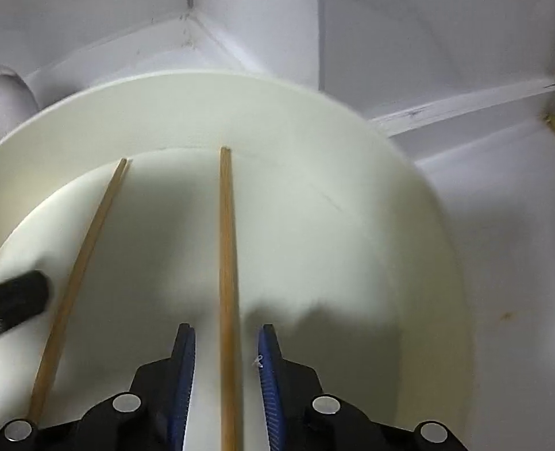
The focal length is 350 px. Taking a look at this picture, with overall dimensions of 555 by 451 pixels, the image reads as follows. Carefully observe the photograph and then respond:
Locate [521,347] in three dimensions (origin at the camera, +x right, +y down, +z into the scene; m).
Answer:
(0.153, 0.068, 0.169)

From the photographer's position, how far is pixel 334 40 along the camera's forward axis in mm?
156

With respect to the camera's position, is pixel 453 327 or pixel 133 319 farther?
pixel 133 319

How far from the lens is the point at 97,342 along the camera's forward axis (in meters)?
0.154

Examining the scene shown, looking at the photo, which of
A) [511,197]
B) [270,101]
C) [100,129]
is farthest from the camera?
[511,197]

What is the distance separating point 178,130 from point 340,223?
0.115 m

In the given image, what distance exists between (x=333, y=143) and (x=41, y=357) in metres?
0.191

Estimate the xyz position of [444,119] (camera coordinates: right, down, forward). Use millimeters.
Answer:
(119, -75, 221)

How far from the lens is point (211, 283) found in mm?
170

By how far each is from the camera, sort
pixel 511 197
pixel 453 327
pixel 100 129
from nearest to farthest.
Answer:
pixel 453 327, pixel 100 129, pixel 511 197

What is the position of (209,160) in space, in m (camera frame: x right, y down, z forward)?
(-0.041, -0.041, 0.214)

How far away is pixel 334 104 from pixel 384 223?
0.060 metres

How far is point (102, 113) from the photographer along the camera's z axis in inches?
7.73

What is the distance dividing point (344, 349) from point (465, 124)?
0.194 meters

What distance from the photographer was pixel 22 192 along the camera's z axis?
0.193 metres

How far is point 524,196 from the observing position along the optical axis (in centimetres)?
22.9

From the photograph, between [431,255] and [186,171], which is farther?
[186,171]

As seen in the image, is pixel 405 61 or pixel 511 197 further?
pixel 511 197

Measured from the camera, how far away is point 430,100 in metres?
0.220

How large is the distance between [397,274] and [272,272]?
6.1 centimetres

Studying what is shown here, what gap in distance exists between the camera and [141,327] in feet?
0.520

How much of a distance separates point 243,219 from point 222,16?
0.651 feet

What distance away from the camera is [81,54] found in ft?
1.037
